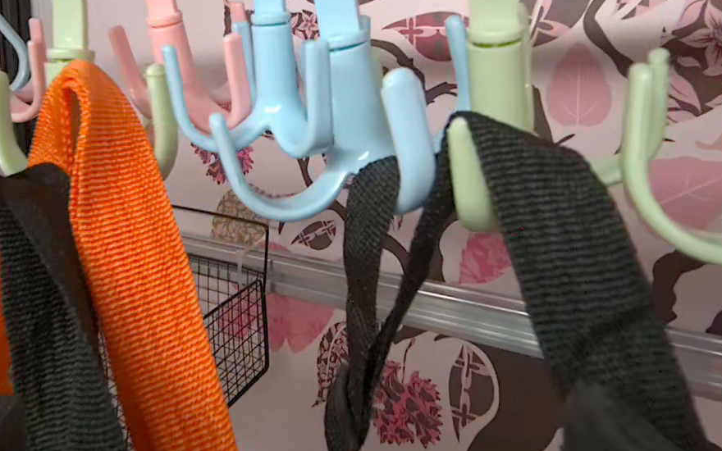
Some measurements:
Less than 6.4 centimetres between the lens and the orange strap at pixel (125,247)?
No
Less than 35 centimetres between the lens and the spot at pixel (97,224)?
Yes
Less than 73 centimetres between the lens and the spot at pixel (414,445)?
Yes
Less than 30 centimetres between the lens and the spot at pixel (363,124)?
Yes
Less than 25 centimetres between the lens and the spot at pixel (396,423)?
No
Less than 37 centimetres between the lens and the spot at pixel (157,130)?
Yes
